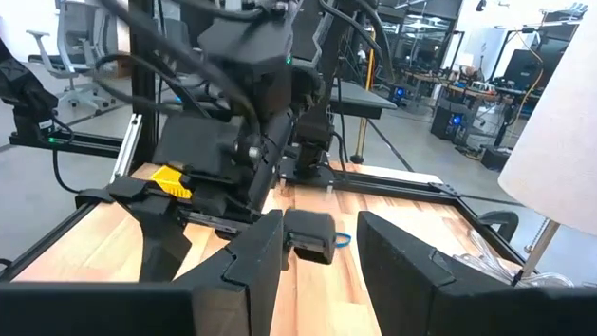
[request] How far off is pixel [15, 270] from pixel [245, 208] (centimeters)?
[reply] 34.0 centimetres
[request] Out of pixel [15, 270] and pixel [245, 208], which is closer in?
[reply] Pixel [245, 208]
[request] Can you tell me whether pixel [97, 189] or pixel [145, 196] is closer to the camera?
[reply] Pixel [145, 196]
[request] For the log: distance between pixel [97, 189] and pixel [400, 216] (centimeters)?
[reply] 58.0 centimetres
